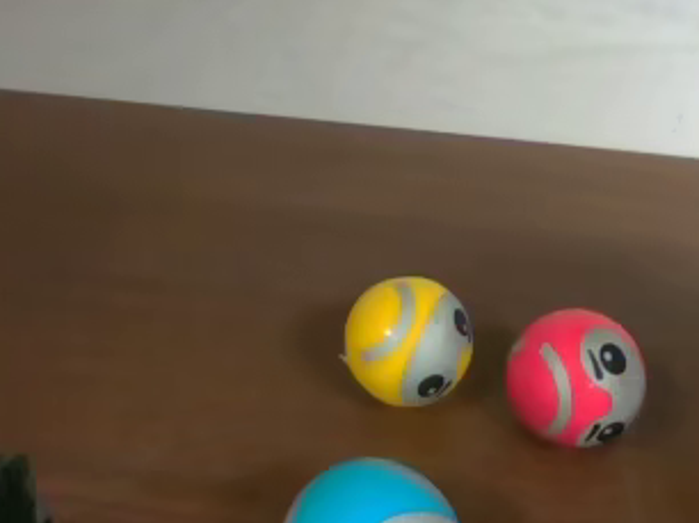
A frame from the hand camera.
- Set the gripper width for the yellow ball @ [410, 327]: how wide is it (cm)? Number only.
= 6
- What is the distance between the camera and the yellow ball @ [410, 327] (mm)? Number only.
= 321
